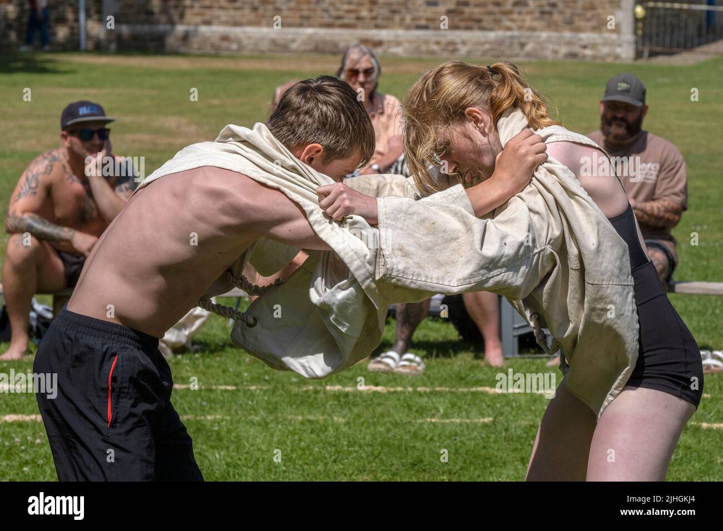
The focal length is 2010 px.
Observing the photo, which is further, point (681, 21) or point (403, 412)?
point (681, 21)

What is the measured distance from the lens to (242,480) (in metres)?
9.89

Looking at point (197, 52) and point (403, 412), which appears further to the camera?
point (197, 52)

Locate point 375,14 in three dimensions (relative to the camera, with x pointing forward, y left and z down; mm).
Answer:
(58750, -398, -7334)

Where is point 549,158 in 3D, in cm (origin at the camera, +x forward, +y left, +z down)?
(608, -57, -32)

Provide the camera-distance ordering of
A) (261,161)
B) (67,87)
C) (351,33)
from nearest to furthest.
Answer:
(261,161) < (67,87) < (351,33)

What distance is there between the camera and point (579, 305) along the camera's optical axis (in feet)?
20.1

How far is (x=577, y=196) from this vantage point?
5961 mm

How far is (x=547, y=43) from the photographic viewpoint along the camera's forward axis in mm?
58031

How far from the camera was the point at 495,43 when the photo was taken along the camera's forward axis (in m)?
57.9

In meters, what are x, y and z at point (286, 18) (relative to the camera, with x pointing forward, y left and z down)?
(59.34, 2.21, -7.29)

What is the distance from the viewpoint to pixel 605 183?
631 centimetres

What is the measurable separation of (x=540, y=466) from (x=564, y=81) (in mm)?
41598

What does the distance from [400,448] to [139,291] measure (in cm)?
466

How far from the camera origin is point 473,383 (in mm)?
13359

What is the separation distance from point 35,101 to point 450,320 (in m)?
27.7

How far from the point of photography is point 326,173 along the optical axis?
21.1ft

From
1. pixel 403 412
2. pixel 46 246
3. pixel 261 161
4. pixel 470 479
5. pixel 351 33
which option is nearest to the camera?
pixel 261 161

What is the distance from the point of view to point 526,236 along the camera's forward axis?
576 centimetres

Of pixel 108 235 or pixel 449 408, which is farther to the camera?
pixel 449 408

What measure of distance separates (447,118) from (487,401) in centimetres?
626

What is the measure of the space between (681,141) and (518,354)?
2265 cm

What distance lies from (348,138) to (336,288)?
2.09ft
